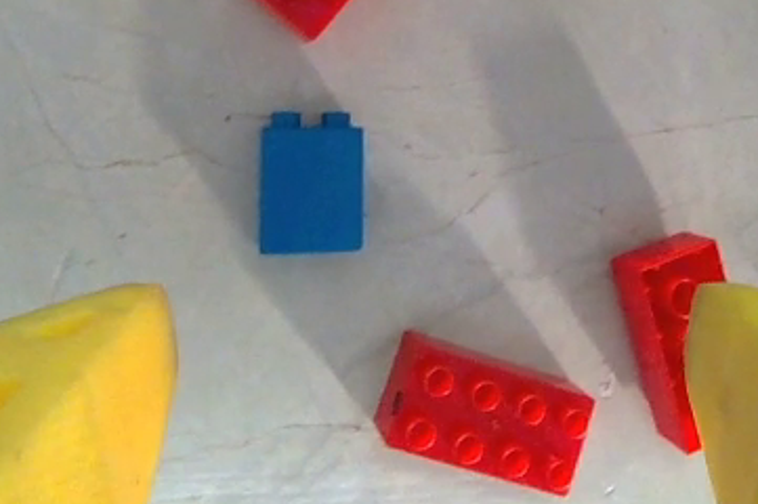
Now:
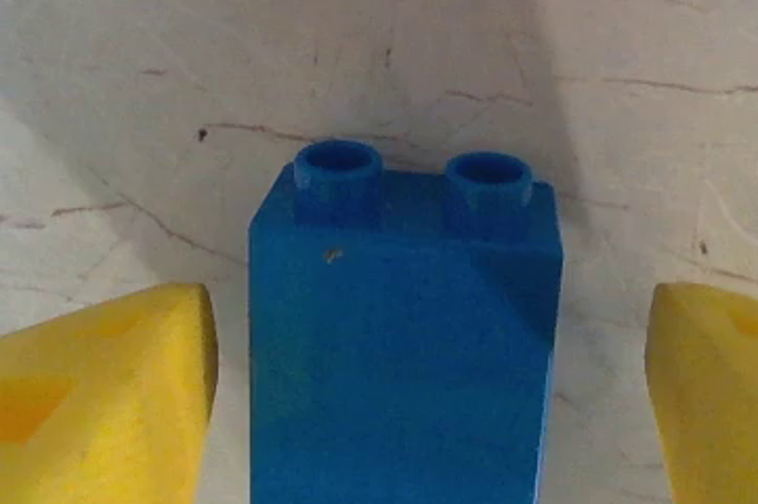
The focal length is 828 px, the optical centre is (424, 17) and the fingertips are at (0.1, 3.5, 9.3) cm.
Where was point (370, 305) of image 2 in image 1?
[301, 157]
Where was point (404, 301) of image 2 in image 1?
[312, 155]
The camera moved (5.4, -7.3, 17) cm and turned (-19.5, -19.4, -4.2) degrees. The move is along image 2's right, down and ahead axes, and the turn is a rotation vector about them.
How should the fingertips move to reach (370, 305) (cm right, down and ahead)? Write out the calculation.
Match in image 1: (301, 157)
Lens distortion: small
With the camera's turn undone = (301, 157) rotated by (19.5, 19.4, 4.2) degrees = (587, -129)
Shift in y = -129 − 305 = -434 px
Pixels from centre = -129 − 17 = -146 px
Depth = (focal length × move down − pixels from centre × move ahead) / shift = (828 × (-7.3) − (-146) × 17) / (-434) = (-6044.4 − (-2482)) / (-434) = -3562.4 / (-434) = 8.2 cm
Right of the camera = (x − centre x) × depth / focal length = (370 − 424) × 8.2 / 828 = -0.5 cm
Down from the camera = (y − centre y) × depth / focal length = (305 − 17) × 8.2 / 828 = 2.9 cm
From the fingertips = (right, down, depth) − fingertips = (-0.5, 2.9, 8.2) − (0.1, 3.5, 9.3) = (-0.6, -0.6, -1.1) cm
Is that point where the fingertips would close? maybe
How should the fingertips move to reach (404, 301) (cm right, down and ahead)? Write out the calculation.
Match in image 1: (312, 155)
Lens distortion: small
With the camera's turn undone = (312, 155) rotated by (19.5, 19.4, 4.2) degrees = (599, -130)
Shift in y = -130 − 301 = -431 px
Pixels from centre = -130 − 17 = -147 px
Depth = (focal length × move down − pixels from centre × move ahead) / shift = (828 × (-7.3) − (-147) × 17) / (-431) = (-6044.4 − (-2499)) / (-431) = -3545.4 / (-431) = 8.2 cm
Right of the camera = (x − centre x) × depth / focal length = (404 − 424) × 8.2 / 828 = -0.2 cm
Down from the camera = (y − centre y) × depth / focal length = (301 − 17) × 8.2 / 828 = 2.8 cm
From the fingertips = (right, down, depth) − fingertips = (-0.2, 2.8, 8.2) − (0.1, 3.5, 9.3) = (-0.3, -0.7, -1.1) cm
Is that point where the fingertips would close? maybe
